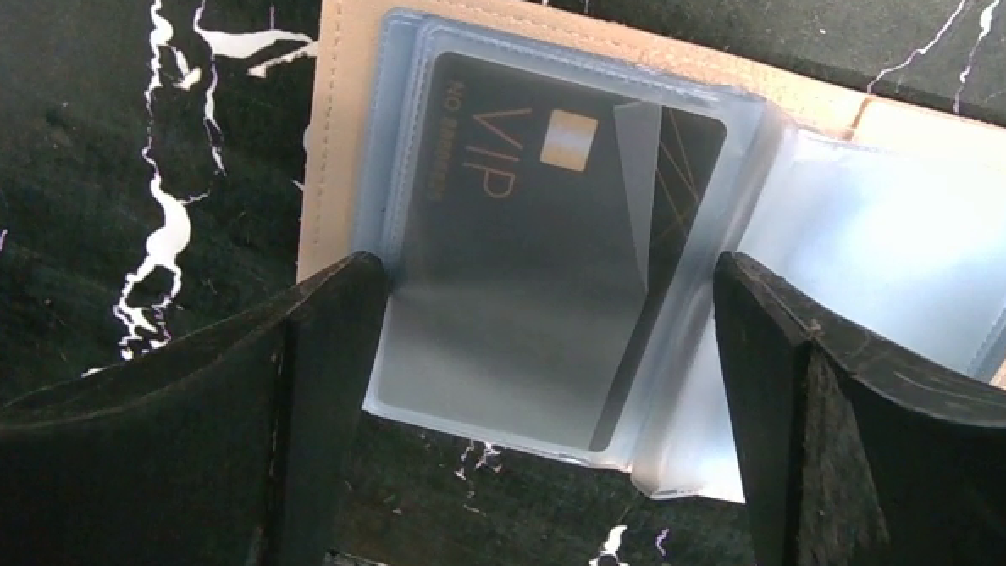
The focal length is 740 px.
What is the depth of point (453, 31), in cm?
13.5
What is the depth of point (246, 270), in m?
0.164
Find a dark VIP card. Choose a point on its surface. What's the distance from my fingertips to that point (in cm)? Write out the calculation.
Where the fingertips would meet: pixel (543, 269), depth ≈ 14.9 cm
Dark VIP card: pixel (563, 166), depth ≈ 14.1 cm
Forward = object depth - fingertip depth = 14.1 - 14.9 = -0.8 cm
Right of the fingertips ≈ 0.4 cm
Down from the fingertips ≈ -2.1 cm
Straight-line distance = sqrt(forward^2 + right^2 + down^2) = sqrt((-0.8)^2 + 0.4^2 + (-2.1)^2) = 2.3 cm
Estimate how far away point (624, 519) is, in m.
0.190
